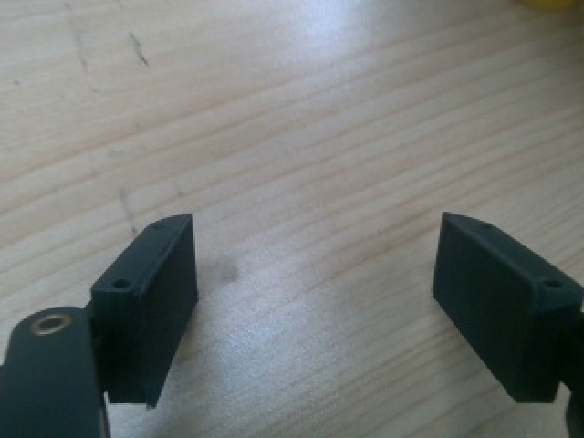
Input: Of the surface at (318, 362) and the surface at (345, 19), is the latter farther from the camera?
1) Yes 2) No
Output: 1
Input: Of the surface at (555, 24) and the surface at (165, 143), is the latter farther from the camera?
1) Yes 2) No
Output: 2
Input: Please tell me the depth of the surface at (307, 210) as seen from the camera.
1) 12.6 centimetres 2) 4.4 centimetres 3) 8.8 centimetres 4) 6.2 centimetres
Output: 1
